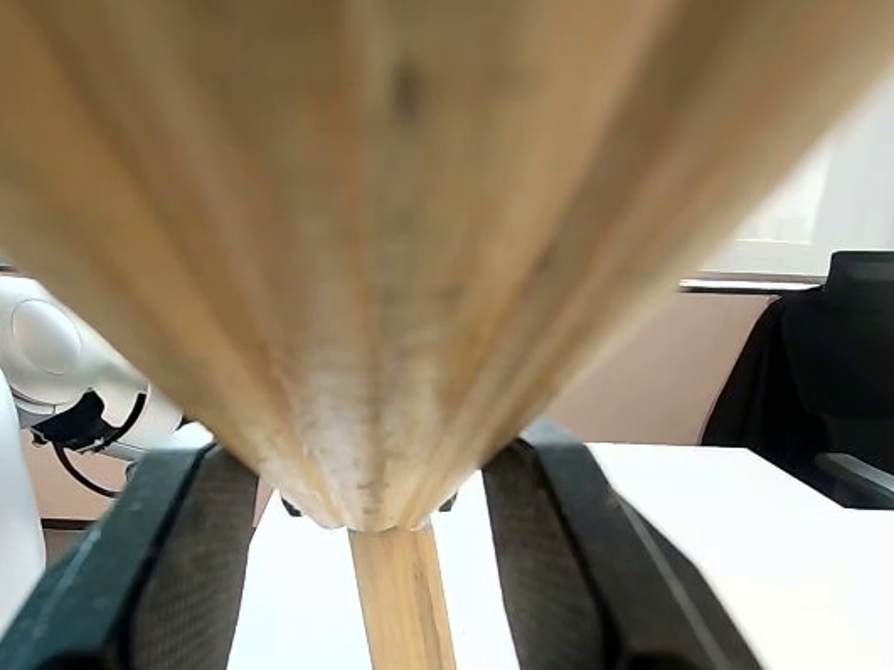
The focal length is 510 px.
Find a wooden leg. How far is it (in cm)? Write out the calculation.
Position in the image: (403, 600)
Edge pixels: (371, 654), (450, 641)
Apparent size = √((450 − 371)² + (654 − 641)²) = 80 px
Real size ≈ 2.0 cm
Distance from the camera = focal length × real size ÷ apparent size = 510 × 2.0 ÷ 80 = 12.8 cm
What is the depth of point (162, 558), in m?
0.061
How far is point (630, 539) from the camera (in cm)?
6.1
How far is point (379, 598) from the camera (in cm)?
12.2
